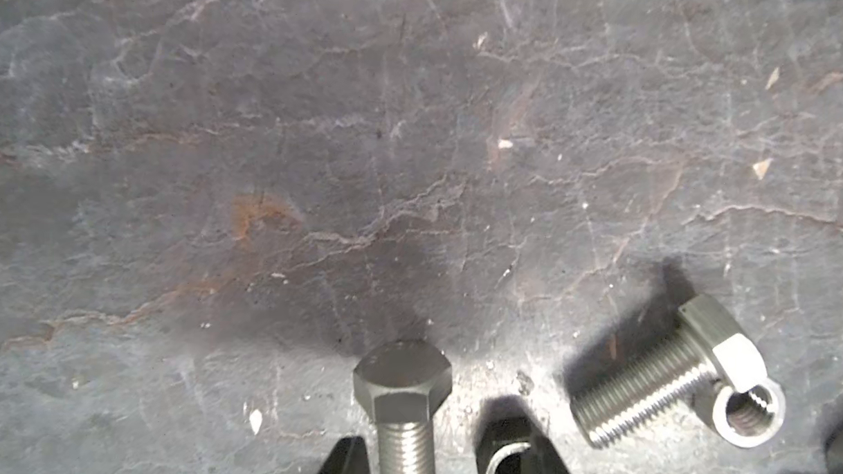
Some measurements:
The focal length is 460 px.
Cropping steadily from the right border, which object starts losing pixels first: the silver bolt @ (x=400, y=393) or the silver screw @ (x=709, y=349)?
the silver screw
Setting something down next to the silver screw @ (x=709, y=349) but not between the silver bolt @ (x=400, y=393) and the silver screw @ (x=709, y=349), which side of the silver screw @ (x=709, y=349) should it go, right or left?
right
